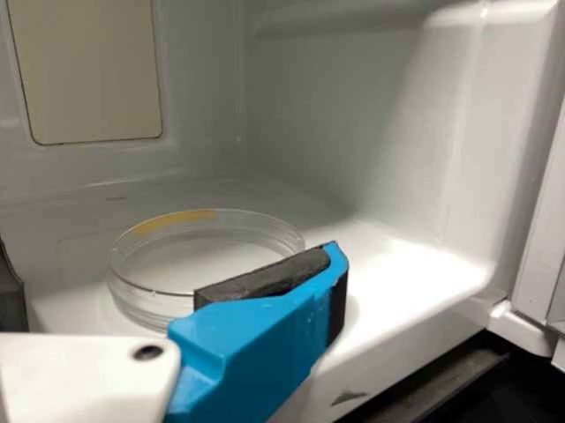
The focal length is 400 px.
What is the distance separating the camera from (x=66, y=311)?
0.177 metres

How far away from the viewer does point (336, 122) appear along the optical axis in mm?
280

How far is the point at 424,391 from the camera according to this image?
0.189 m

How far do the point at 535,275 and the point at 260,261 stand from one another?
0.448ft

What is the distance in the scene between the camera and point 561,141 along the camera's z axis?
0.562 feet

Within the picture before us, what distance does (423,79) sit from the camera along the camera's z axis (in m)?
0.212

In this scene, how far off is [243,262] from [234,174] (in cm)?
18.5

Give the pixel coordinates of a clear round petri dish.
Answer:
(207, 256)

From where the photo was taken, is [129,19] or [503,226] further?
[129,19]

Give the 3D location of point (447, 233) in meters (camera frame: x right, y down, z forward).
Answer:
(0.091, 0.013, 0.217)

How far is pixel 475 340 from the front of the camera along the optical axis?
8.67 inches

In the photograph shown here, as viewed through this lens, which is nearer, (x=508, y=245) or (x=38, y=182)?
(x=508, y=245)

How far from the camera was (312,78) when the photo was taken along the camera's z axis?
29.5 cm

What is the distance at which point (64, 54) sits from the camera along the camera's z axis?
11.83 inches

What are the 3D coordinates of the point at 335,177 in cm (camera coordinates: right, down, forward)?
(4.1, -2.3, 29.2)

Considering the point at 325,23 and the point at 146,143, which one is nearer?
the point at 325,23

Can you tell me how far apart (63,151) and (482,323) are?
1.049 feet

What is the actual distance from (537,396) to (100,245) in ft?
0.851
